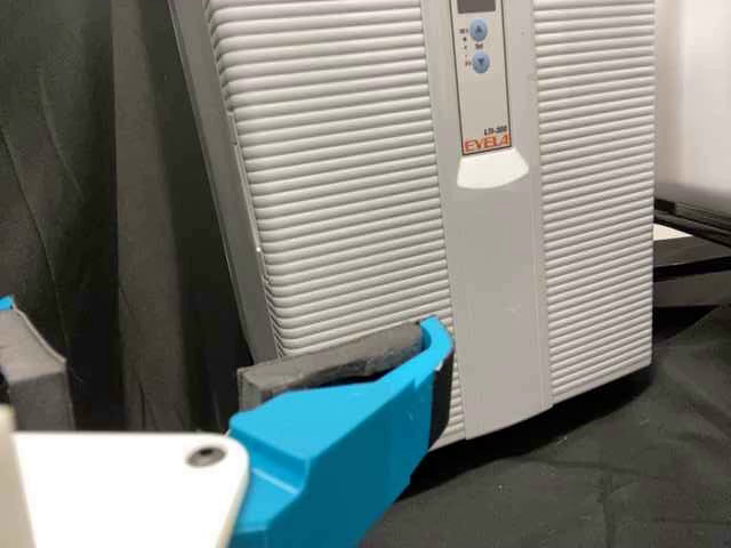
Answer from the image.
i need the depth for pixel (680, 123)
Tell me briefly.
About 16.1 inches from the camera.

In this picture, how far from the camera is pixel (241, 114)? Tell me briefly.
The depth is 11.4 inches.

Give me the range from the camera to pixel (594, 99). Tell me briefly.
Pixel (594, 99) sits about 14.4 inches away.

What's the camera depth reading for pixel (436, 238)? Tell me briefly.
The camera is 13.5 inches from pixel (436, 238).

Find the distance between pixel (531, 365) and the camera. Tell me briefly.
Somewhere near 15.3 inches.

